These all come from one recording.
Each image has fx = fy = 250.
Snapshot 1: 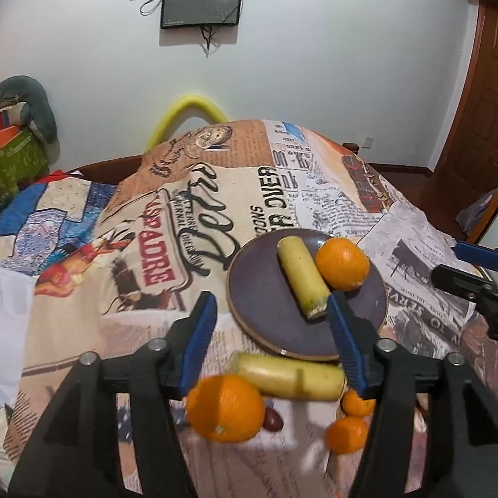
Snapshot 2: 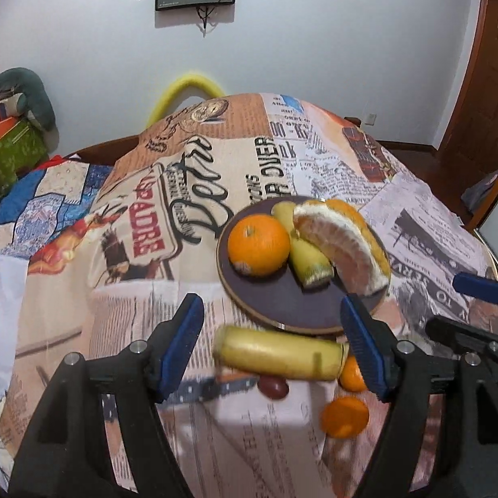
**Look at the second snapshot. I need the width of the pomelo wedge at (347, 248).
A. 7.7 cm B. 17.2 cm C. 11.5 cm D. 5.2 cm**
D. 5.2 cm

